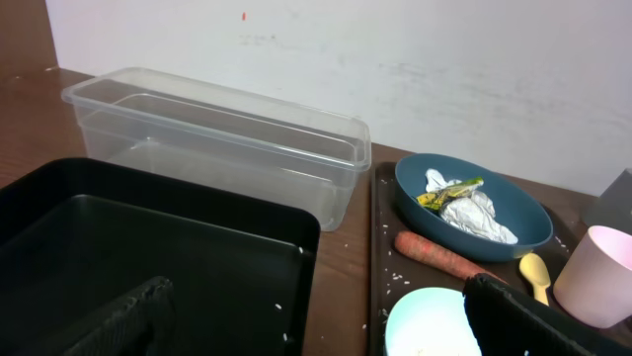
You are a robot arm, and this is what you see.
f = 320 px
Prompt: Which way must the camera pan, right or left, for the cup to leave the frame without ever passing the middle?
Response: left

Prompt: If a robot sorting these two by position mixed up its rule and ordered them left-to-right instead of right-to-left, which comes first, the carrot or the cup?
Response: the carrot

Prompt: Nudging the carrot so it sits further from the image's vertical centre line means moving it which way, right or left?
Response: right

